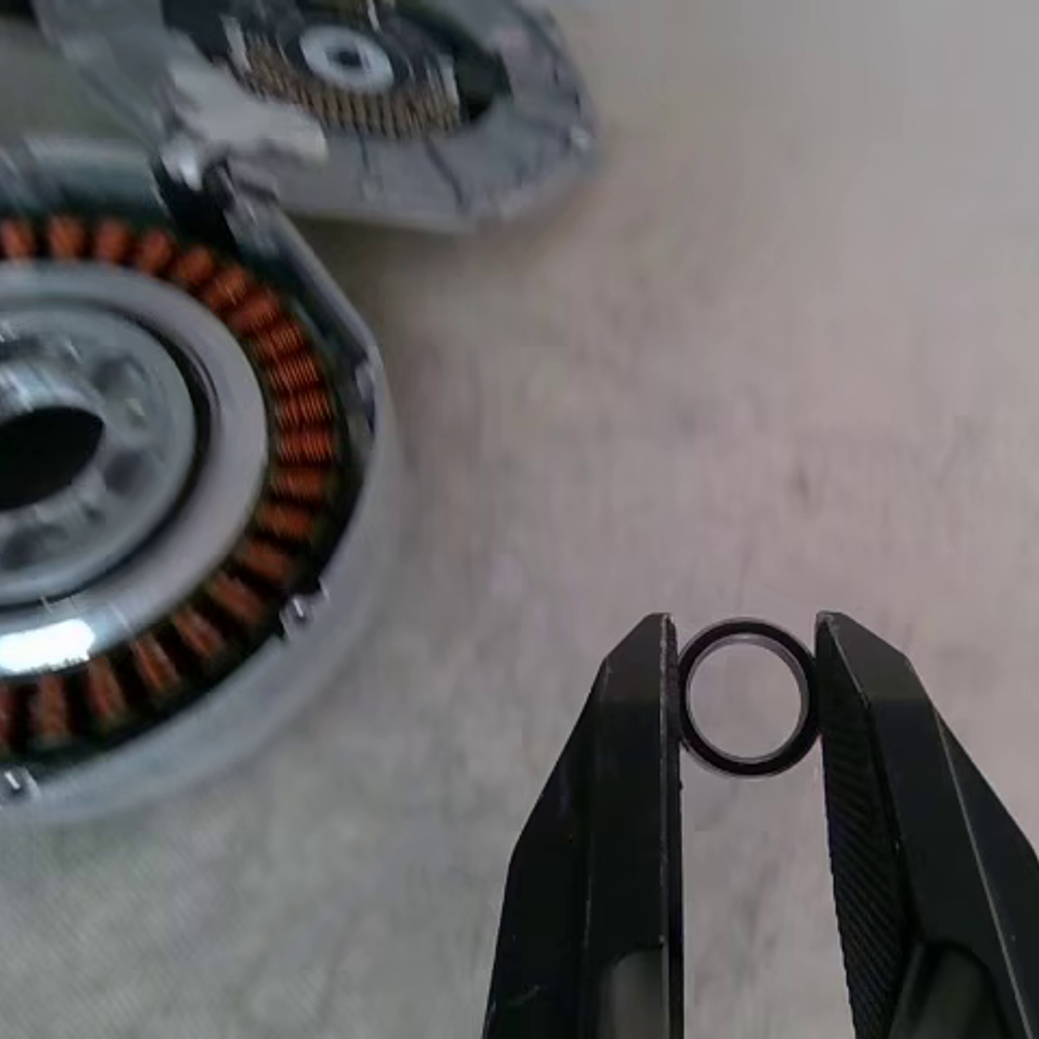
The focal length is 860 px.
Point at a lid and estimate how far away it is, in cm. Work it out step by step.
Location: (423, 113)
Edges: (124, 115), (592, 115)
Span in pixels = 592 - 124 = 468 px
Actual span ≈ 8.6 cm
Depth = focal length * actual span / span in pixels = 860 * 8.6 / 468 = 15.8 cm
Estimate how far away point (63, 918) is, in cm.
11.1
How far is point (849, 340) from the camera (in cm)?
18.4
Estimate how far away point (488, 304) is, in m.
0.17
